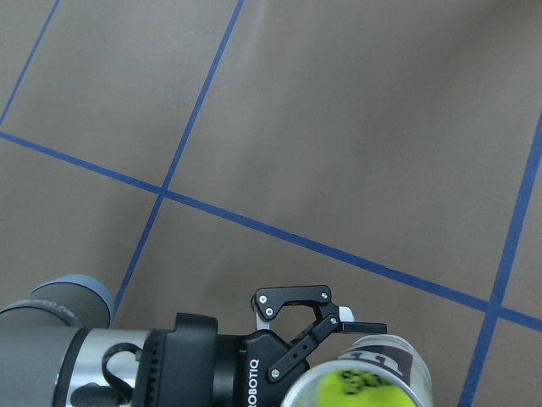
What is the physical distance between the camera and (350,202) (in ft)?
1.405

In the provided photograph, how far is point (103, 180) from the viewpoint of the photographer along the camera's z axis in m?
0.574

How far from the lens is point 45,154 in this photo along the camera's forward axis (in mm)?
636

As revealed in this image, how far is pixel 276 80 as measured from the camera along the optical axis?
0.503 m

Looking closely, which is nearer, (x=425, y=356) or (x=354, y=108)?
(x=425, y=356)

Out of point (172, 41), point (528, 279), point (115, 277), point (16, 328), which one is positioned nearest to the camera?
point (16, 328)

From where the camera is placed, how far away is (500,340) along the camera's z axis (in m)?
0.347

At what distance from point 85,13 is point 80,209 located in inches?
14.22

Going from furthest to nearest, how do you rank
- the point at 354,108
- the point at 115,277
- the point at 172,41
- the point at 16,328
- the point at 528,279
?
the point at 172,41 > the point at 115,277 > the point at 354,108 > the point at 528,279 > the point at 16,328

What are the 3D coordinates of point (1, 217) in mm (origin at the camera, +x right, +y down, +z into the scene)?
(-444, 25, 641)

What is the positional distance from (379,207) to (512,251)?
12.8 centimetres

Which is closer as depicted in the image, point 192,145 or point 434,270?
point 434,270

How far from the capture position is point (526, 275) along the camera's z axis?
35.2 centimetres

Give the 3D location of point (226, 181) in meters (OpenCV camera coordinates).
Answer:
(-0.056, -0.027, 0.494)

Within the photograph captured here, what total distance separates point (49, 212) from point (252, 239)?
1.147 ft

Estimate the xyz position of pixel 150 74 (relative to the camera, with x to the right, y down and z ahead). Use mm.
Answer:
(-183, -193, 590)

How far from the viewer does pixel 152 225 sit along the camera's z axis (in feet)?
1.708

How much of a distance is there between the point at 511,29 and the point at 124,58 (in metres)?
0.530

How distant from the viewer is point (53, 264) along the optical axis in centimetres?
57.1

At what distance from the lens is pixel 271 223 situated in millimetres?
457

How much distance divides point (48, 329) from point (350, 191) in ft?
1.008

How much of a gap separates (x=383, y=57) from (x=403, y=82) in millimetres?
43

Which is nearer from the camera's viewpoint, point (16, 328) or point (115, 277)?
point (16, 328)
